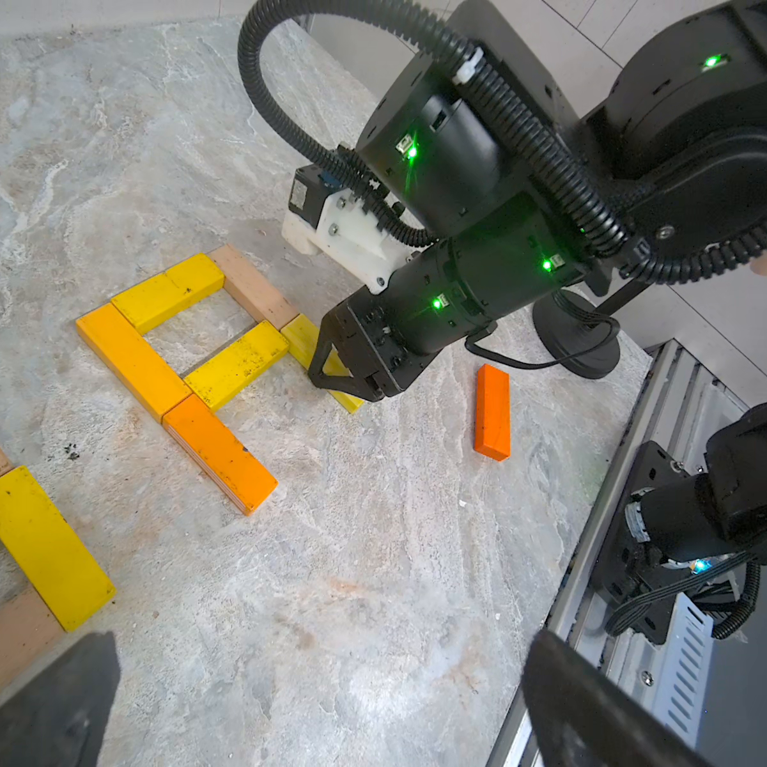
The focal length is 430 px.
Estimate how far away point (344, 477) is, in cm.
32.9
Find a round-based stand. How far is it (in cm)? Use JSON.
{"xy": [565, 333], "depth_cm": 49.7}
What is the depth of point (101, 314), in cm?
30.9
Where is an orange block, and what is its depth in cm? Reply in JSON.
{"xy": [245, 480], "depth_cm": 28.9}
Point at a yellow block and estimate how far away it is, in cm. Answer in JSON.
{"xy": [66, 576], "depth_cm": 23.3}
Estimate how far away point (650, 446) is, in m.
0.458
